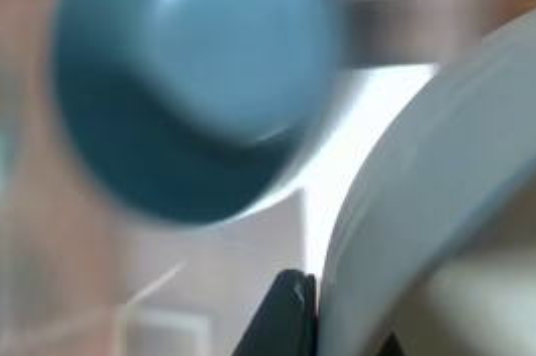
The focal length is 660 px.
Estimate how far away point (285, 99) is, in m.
0.36
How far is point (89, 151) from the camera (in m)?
0.33
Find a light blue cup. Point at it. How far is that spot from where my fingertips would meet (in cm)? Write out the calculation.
Where the fingertips would meet: at (313, 323), depth ~ 9.5 cm
Light blue cup: at (196, 29), depth ~ 37.5 cm
Forward = object depth - fingertip depth = 37.5 - 9.5 = 28.0 cm
Right of the fingertips ~ -6.7 cm
Down from the fingertips ~ -6.6 cm
Straight-line distance = sqrt(forward**2 + right**2 + down**2) = sqrt(28.0**2 + (-6.7)**2 + (-6.6)**2) = 29.5 cm
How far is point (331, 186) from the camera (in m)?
0.39
